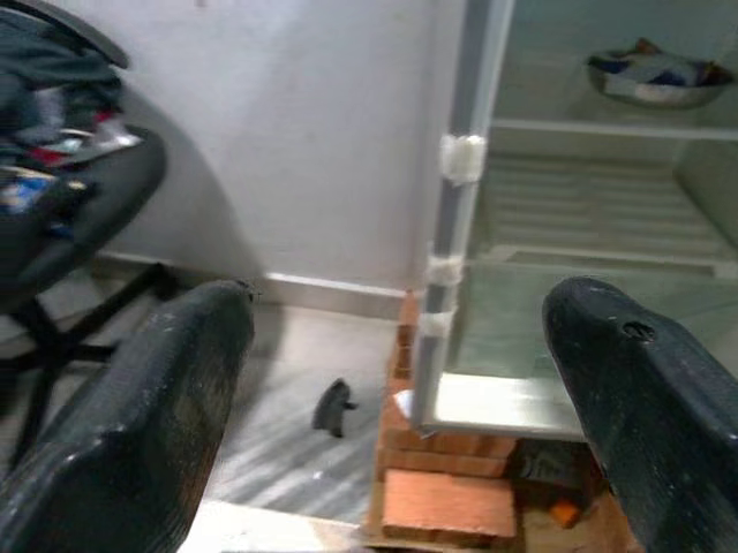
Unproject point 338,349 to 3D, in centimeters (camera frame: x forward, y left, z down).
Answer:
(106.5, 7.9, 16.6)

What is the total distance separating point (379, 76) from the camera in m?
0.829

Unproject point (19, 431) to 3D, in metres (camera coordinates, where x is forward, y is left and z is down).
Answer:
(0.810, 0.613, 0.269)

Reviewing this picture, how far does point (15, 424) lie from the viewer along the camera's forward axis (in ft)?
2.914

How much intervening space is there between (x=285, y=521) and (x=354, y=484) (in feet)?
0.432

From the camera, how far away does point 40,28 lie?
75.2 centimetres

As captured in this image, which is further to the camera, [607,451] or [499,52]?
[499,52]

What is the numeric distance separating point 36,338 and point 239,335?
99.5cm

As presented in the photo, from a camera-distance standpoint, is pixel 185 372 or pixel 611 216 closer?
pixel 185 372

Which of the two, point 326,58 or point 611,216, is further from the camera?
point 326,58

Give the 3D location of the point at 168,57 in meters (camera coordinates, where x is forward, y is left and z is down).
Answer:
(0.856, 0.374, -0.402)

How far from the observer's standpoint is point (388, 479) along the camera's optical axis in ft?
2.571

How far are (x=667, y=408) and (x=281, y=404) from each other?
37.48 inches

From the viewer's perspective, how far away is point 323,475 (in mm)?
853

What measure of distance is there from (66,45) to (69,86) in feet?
0.327

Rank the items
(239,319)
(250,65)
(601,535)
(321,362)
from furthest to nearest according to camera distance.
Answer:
(321,362) → (250,65) → (601,535) → (239,319)

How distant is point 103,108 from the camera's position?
0.770 metres

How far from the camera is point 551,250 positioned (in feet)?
1.864

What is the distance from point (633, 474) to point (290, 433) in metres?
0.908

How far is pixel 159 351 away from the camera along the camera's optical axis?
6.6cm

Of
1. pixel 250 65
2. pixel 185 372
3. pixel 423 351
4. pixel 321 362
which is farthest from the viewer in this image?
pixel 321 362

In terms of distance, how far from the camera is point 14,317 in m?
0.842

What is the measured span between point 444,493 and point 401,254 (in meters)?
0.486
